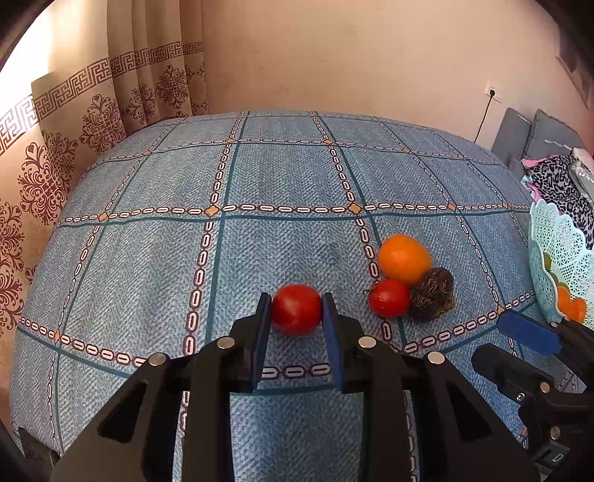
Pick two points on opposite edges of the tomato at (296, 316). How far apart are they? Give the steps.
Real size ≈ 2.8 cm
Opposite edges: (296, 284), (296, 336)
Size in the image = 336 - 284 = 52 px
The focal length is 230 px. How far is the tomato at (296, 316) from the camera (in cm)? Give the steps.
Depth = focal length * real size / size in the image = 230 * 2.8 / 52 = 12.4 cm
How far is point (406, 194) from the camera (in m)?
0.223
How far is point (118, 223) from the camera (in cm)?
17.1
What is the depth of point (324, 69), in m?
0.776
